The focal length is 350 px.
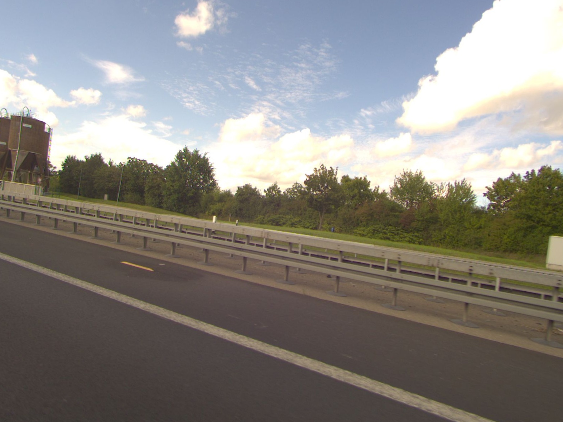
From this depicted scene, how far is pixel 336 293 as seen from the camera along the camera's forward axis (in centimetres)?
814

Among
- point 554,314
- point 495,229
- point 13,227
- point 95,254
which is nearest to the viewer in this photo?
point 554,314

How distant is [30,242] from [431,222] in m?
50.3

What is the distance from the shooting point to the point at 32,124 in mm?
73862

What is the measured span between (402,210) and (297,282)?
169 ft

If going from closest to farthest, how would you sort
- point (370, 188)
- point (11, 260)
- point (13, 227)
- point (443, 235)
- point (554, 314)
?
1. point (554, 314)
2. point (11, 260)
3. point (13, 227)
4. point (443, 235)
5. point (370, 188)

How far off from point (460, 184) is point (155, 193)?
51.4 m

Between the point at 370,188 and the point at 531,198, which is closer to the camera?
the point at 531,198

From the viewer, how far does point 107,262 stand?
27.0ft

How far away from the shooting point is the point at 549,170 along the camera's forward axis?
43470 mm

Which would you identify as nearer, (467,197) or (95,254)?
(95,254)

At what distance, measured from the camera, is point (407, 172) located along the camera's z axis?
188ft

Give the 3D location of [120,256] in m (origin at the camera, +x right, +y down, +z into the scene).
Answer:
(-4.39, 1.18, 9.44)

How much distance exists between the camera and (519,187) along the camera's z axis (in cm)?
4566

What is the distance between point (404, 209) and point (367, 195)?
401 inches

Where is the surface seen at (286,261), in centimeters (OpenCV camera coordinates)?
(11, 118, 851)

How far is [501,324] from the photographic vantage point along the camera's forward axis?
24.8 feet

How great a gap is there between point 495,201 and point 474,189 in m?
3.31

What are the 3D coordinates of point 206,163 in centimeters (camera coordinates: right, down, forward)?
(-1361, -828, 6378)

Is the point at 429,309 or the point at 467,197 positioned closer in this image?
the point at 429,309

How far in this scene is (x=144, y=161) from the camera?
75.4 metres

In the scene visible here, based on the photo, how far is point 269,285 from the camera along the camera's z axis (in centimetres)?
819

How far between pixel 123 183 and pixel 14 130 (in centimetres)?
2384
